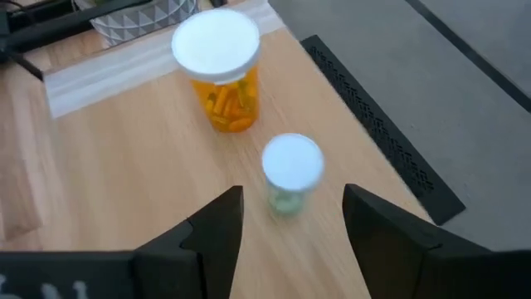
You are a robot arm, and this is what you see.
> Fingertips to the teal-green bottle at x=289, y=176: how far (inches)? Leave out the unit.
0.3
